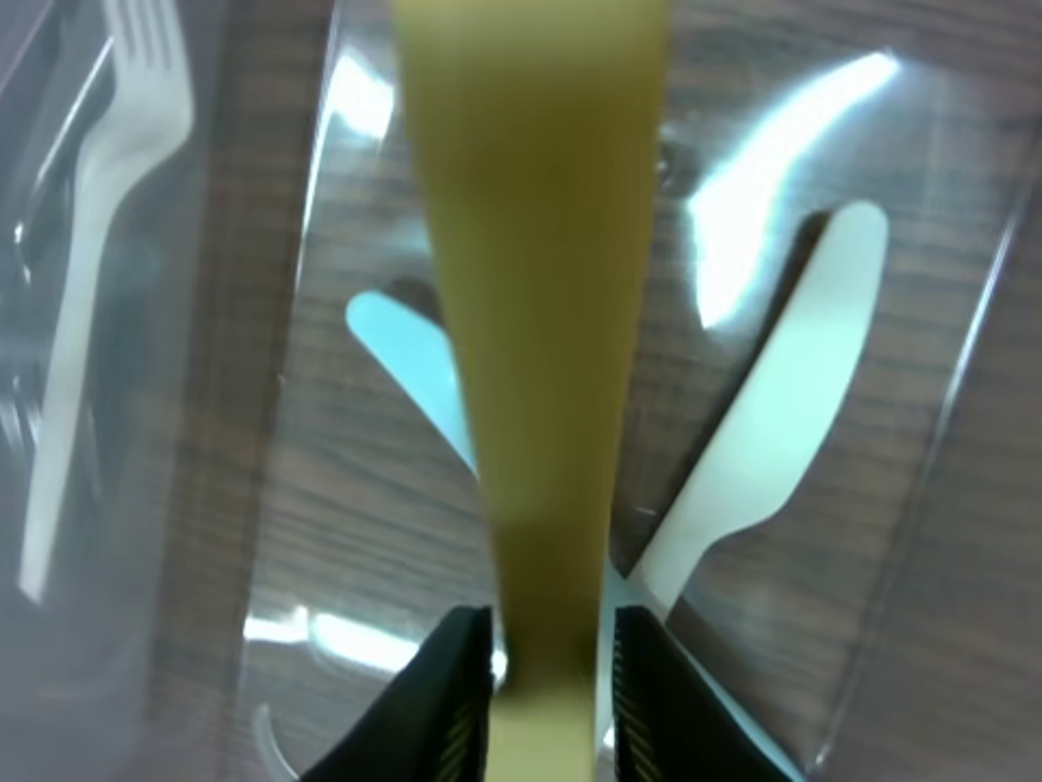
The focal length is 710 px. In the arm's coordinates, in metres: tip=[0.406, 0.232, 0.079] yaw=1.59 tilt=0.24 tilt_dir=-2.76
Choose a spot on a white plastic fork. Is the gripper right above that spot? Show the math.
White plastic fork: pixel (142, 129)
Going straight down, the gripper lands at: (569, 459)
Error right in the image ≈ -0.103 m
Error up in the image ≈ 0.080 m
Image right, in the arm's axes = (cos(yaw), sin(yaw)) = (cos(1.59), sin(1.59)) = (-0.019, 1.000)
Image up, in the arm's axes = (-sin(yaw), cos(yaw)) = (-1.000, -0.019)
Move = error right × image right + error up × image up = -0.103 × (-0.019, 1.000) + 0.080 × (-1.000, -0.019) = (-0.078, -0.105) m
New position = tip + move = (0.406, 0.232) + (-0.078, -0.105) = (0.328, 0.127) m
Distance to move = √((-0.078)² + (-0.105)²) = 0.131 m
Lined up (within 0.02 m)? 0.131 ≥ 0.02, so no
